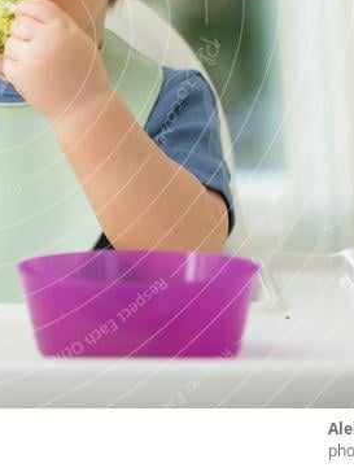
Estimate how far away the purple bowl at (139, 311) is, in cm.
65.8
